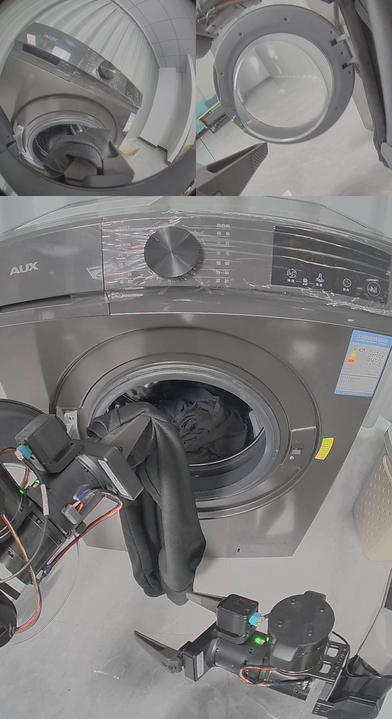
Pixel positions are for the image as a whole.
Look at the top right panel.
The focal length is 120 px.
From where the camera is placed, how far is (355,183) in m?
0.41

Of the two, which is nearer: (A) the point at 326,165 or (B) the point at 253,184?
(A) the point at 326,165

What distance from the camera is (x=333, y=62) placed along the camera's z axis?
12.85 inches

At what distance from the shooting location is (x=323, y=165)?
586 millimetres

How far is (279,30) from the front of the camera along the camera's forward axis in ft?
0.97

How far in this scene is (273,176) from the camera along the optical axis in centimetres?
70.7

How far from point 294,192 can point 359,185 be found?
0.32 m

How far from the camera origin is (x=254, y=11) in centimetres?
27.8

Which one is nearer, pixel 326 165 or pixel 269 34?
pixel 269 34

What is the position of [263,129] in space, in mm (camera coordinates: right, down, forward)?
(-95, 97, 385)

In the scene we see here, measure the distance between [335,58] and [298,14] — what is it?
0.16 metres

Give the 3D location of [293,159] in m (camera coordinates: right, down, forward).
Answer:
(-0.011, 0.383, 0.735)

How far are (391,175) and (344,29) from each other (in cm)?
56.8

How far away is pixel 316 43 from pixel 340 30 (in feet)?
0.33

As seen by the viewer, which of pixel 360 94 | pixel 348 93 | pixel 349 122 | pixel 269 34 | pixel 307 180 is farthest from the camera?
pixel 349 122

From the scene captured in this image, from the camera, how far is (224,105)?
391mm

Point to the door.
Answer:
(284, 71)

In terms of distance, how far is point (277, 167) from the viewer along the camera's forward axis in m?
0.75
